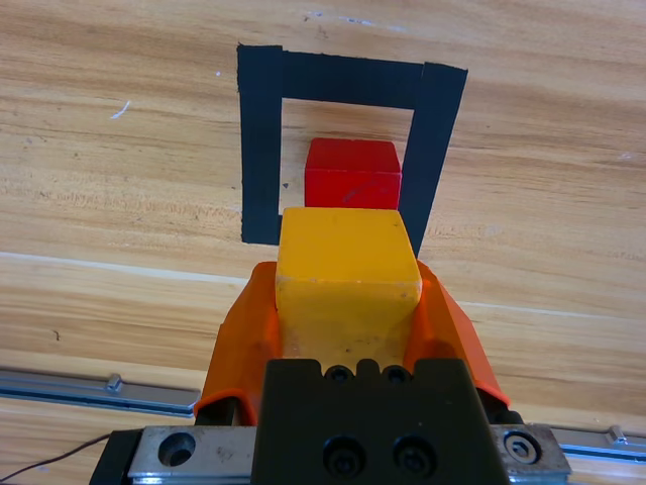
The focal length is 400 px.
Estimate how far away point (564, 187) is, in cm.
20.0
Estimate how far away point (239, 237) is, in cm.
22.8
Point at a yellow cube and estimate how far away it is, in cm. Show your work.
Position in the image: (348, 271)
Opposite edges: (276, 289), (421, 289)
Size in the image = 421 - 276 = 145 px
Actual size ≈ 4.4 cm
Depth = focal length · actual size / size in the image = 400 · 4.4 / 145 = 12.1 cm
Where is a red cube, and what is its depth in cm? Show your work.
Position in the image: (352, 172)
Opposite edges: (305, 171), (401, 175)
Size in the image = √((401 - 305)² + (175 - 171)²) = 96 px
Actual size ≈ 3.9 cm
Depth = focal length · actual size / size in the image = 400 · 3.9 / 96 = 16.2 cm
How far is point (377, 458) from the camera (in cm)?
6.6
